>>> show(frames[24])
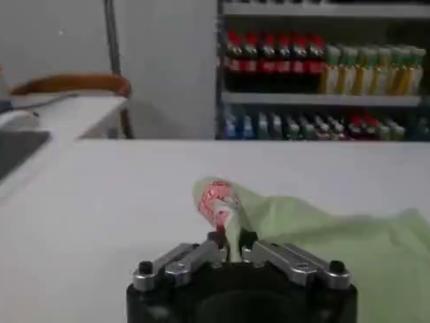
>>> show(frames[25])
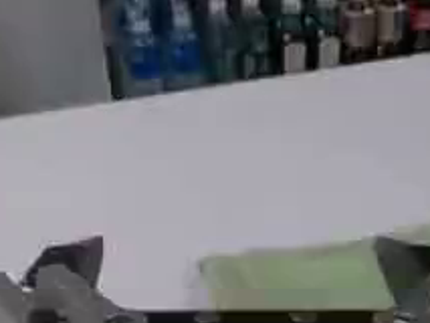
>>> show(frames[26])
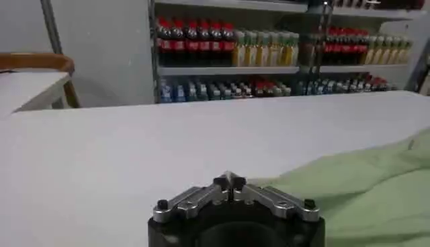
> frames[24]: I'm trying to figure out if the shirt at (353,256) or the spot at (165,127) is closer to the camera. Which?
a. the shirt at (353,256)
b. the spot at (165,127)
a. the shirt at (353,256)
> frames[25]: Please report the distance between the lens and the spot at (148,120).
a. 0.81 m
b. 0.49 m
b. 0.49 m
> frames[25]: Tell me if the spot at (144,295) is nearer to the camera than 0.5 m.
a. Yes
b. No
a. Yes
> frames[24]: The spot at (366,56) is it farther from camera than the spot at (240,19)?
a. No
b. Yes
a. No
